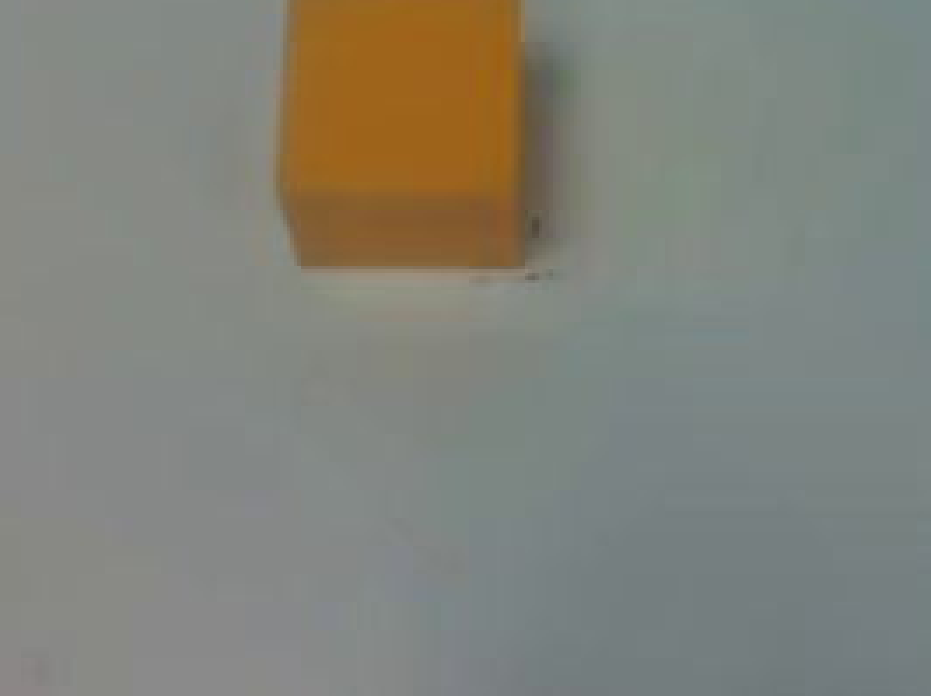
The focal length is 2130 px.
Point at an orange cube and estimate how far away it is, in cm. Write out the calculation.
Location: (400, 71)
Opposite edges: (281, 125), (519, 125)
Size in the image = 519 − 281 = 238 px
True size ≈ 4.0 cm
Distance = focal length × true size / size in the image = 2130 × 4.0 / 238 = 35.8 cm
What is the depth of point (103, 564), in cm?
36.6
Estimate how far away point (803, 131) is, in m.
0.41
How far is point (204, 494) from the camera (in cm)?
37.2
